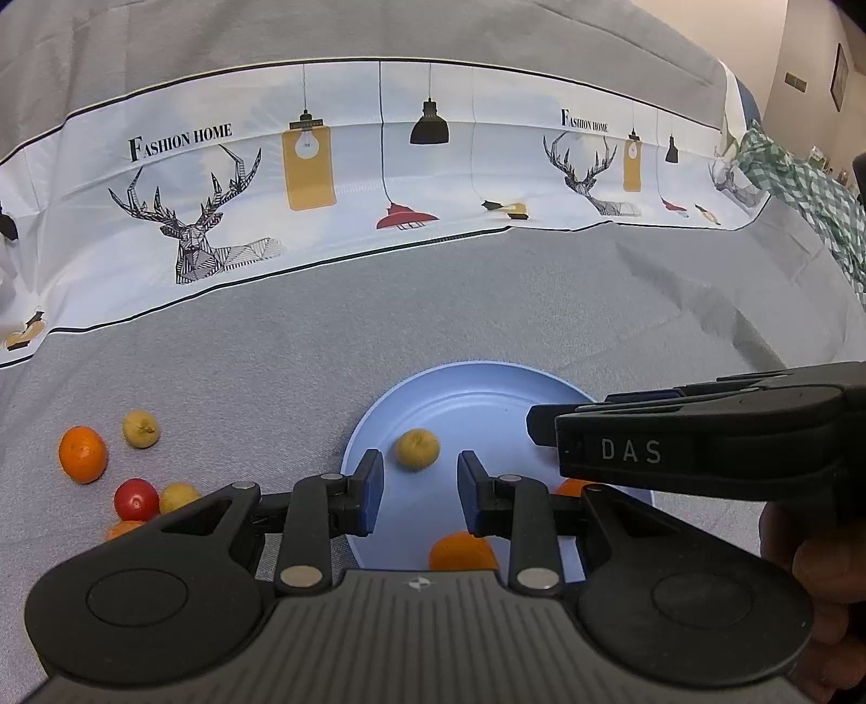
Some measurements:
> how far away is the pale yellow fruit at pixel (139, 426) from the camera in this shot
Measure in meters. Just the number.
0.222
> Width across the small round yellow fruit at pixel (416, 448), please. Measure in meters. Just the number.
0.028
> So how far away from us is the small round yellow fruit at pixel (416, 448) in this picture (meters)? Just the number.
0.242
